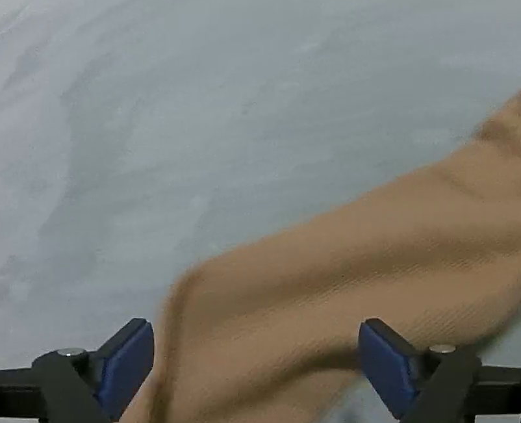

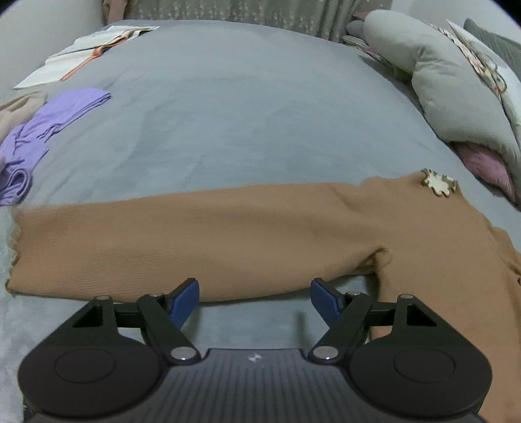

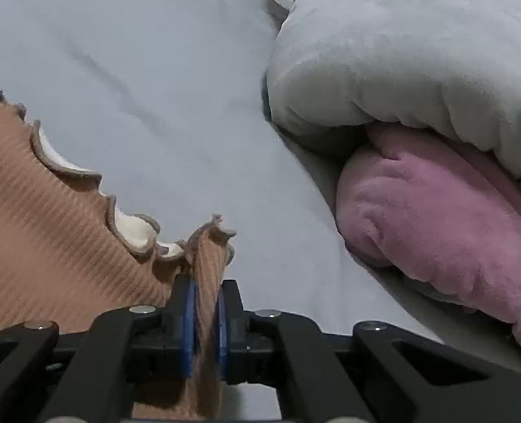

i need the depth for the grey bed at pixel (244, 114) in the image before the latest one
32.9 cm
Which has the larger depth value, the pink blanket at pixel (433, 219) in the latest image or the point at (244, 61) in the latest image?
The point at (244, 61) in the latest image
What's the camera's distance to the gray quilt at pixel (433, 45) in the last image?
26.1 cm
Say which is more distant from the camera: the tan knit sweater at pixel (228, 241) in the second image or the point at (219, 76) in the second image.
The point at (219, 76) in the second image
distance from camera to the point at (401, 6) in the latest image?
29.3 cm
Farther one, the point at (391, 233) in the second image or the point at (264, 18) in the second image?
The point at (264, 18) in the second image
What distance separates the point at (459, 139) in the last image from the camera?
26.4 cm
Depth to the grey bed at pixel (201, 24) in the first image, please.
38.7 cm
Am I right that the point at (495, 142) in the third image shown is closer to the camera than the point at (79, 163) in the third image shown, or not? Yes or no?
No
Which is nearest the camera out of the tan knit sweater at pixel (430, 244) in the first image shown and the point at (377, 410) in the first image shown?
The point at (377, 410) in the first image shown
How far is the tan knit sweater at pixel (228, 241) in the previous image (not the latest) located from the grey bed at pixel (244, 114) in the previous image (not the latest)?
22.0 cm
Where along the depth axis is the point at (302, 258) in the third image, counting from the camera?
23.1 cm
